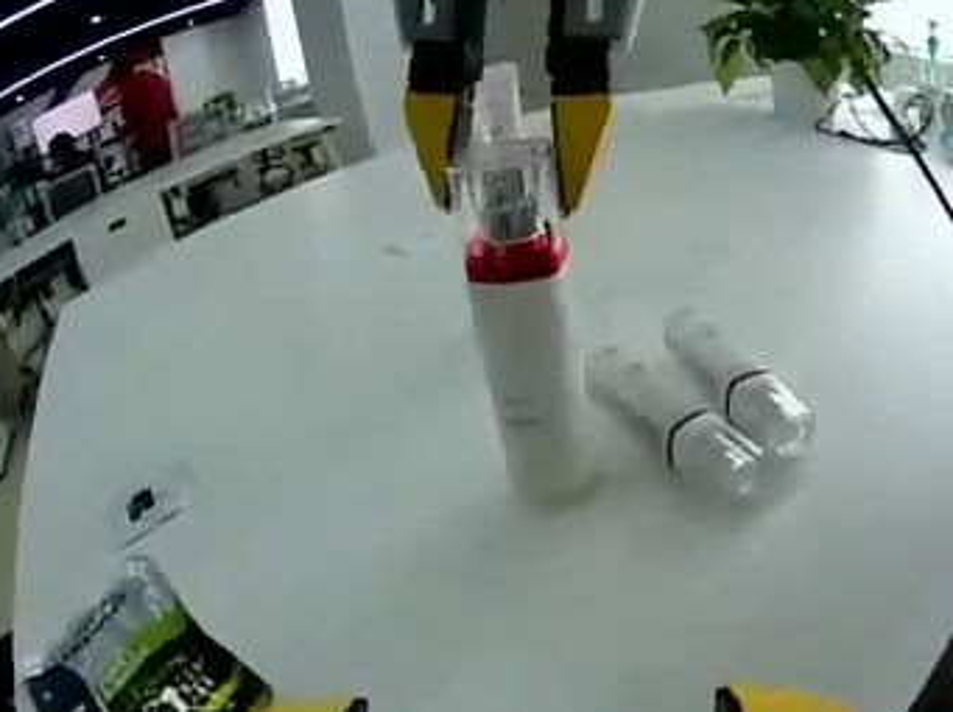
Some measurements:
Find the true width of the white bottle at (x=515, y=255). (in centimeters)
about 3.7 cm

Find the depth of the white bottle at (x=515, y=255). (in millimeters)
about 216 mm

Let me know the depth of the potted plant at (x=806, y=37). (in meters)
about 0.820 m

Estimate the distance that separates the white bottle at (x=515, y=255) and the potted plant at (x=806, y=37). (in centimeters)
about 102.2 cm

